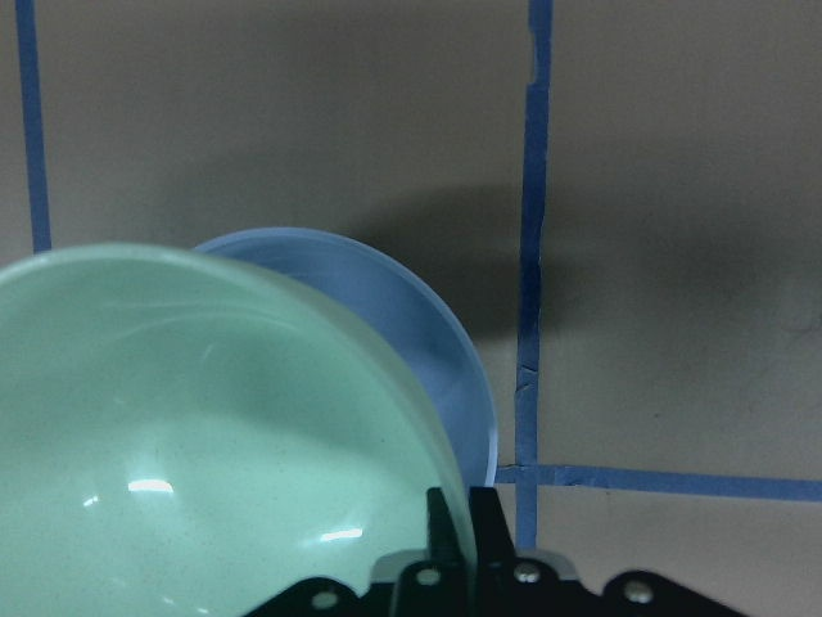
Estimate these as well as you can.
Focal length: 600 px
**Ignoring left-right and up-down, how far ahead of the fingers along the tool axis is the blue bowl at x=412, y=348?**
10.0 cm.

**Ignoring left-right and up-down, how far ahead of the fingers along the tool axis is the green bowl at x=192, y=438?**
3.0 cm.

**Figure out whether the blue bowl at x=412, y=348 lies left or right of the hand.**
Left.

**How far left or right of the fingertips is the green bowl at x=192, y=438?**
8.3 cm left.

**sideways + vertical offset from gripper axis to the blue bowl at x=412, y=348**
1.4 cm left; 3.0 cm up.

